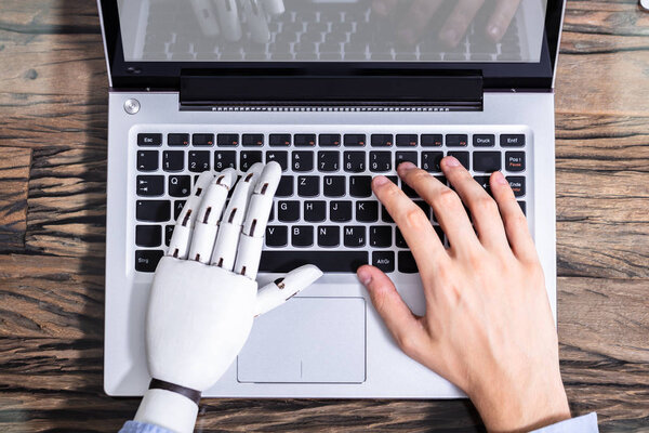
Input: How far does the laptop keyboard near (314, 188) lie from the point of view of this shot? (in millimeters)
Output: 665 millimetres.
Input: How much jaw opening does the white prosthetic finger near (256, 222) require? (in millimeters)
Output: 15 millimetres.
Input: So how long's the white prosthetic finger near (256, 222)? (in millimeters)
Output: 81 millimetres.
